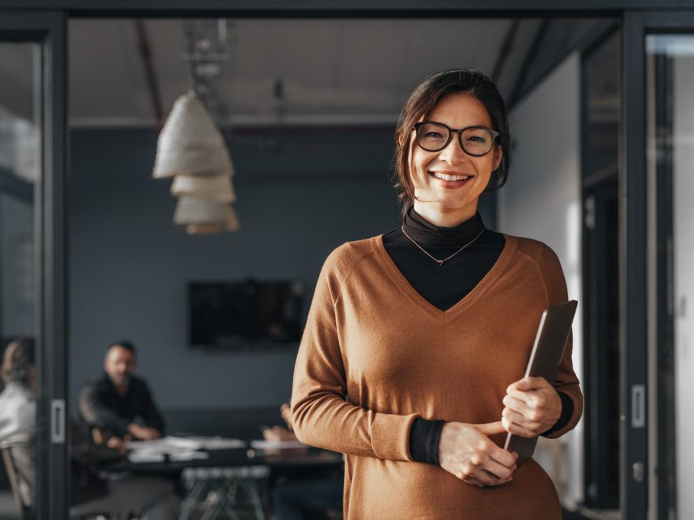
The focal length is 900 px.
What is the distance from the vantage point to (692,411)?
2903 mm

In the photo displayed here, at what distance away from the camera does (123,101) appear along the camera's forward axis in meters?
8.47

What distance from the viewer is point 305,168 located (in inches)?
354

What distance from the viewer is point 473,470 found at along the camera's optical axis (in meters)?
1.45

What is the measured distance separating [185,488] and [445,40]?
427cm

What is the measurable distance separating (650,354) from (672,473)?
14.7 inches

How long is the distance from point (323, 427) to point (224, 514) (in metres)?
5.31

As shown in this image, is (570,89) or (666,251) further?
(570,89)

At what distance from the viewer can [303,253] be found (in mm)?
8937

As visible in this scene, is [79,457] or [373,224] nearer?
[79,457]

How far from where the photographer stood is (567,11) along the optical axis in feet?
8.21

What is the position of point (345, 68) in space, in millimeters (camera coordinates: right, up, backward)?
(-14, 1735, -8101)

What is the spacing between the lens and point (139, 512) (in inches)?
189

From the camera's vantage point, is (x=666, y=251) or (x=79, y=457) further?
(x=79, y=457)

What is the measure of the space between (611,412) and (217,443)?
3.01 metres

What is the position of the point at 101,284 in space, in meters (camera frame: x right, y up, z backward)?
(-2.39, -0.24, -8.76)

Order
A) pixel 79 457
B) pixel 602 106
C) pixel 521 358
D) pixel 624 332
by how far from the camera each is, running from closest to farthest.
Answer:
pixel 521 358 → pixel 624 332 → pixel 79 457 → pixel 602 106

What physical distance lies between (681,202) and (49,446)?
1.98 metres

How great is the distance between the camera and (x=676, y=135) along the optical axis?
2.70m

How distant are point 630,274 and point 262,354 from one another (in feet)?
21.7

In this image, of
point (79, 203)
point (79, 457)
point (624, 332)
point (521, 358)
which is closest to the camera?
point (521, 358)

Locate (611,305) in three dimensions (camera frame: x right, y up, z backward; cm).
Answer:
(192, -33, -652)

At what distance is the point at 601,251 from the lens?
642 centimetres
